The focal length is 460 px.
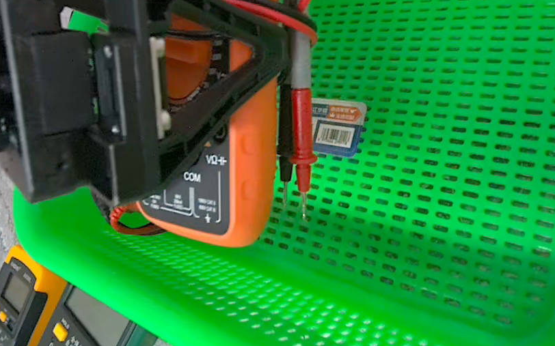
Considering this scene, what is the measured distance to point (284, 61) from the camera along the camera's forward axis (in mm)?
180

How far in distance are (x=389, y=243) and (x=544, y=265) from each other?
7.6 centimetres

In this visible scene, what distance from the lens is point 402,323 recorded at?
0.245 m

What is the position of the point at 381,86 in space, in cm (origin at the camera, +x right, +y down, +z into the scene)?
(6.8, -5.4, 29.6)

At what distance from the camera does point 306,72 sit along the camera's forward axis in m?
0.192

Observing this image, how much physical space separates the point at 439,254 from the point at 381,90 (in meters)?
0.102

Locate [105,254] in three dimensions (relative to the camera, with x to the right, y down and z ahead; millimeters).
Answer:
(-102, 43, 275)

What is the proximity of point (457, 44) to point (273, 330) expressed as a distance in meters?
0.189

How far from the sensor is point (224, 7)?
15.1 centimetres

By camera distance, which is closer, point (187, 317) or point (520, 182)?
point (187, 317)

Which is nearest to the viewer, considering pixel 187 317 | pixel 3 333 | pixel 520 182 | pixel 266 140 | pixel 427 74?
pixel 266 140

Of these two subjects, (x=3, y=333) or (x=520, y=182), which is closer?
(x=520, y=182)

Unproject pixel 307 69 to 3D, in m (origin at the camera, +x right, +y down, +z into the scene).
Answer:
(0.012, -0.042, 0.192)

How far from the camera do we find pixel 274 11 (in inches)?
6.82

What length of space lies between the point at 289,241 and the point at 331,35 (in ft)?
0.459

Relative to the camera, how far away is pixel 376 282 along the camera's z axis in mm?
266

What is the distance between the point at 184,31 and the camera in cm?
16.2

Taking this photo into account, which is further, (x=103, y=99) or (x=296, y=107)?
(x=296, y=107)

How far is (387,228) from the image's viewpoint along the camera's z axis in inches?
10.67

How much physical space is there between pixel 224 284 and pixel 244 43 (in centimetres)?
13.9

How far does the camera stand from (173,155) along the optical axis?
0.140 m

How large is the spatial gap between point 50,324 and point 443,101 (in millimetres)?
330

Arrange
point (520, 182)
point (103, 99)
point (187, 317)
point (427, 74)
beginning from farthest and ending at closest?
point (427, 74)
point (520, 182)
point (187, 317)
point (103, 99)
